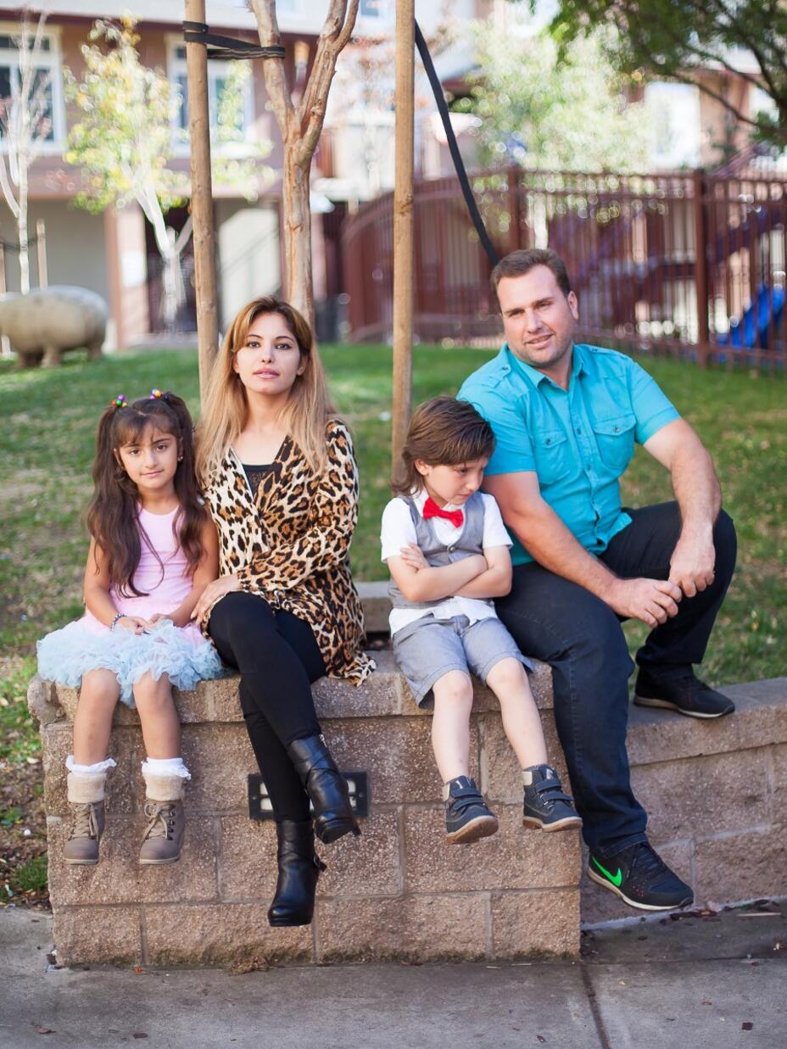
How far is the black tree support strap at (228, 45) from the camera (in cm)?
394.5
